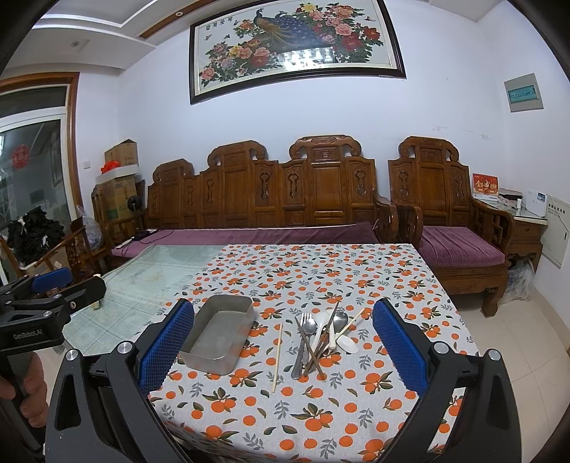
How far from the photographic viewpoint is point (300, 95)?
4.582 feet

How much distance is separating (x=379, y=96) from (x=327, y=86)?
39.5 cm

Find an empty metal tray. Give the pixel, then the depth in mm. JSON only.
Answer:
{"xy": [218, 337], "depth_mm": 466}

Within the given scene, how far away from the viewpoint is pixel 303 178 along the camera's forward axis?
60.72 inches

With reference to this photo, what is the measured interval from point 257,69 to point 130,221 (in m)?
1.776

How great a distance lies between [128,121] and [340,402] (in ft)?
9.679

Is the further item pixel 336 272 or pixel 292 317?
pixel 336 272

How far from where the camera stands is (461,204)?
1.225 m

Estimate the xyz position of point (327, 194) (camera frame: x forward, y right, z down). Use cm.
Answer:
(151.0, 31.1, -32.2)

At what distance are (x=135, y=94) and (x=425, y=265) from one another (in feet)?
9.813

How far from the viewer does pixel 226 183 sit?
1.696m

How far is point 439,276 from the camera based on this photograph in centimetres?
87.0

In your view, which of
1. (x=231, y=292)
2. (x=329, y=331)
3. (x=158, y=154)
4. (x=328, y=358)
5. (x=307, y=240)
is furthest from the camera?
(x=158, y=154)

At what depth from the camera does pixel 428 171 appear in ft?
4.216

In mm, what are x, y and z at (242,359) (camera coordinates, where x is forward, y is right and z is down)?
(403, -86, 246)

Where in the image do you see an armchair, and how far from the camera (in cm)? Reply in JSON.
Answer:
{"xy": [452, 228], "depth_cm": 121.8}

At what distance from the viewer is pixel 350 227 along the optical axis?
1420 millimetres

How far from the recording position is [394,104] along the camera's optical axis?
4.094 feet

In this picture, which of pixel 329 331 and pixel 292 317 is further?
pixel 292 317
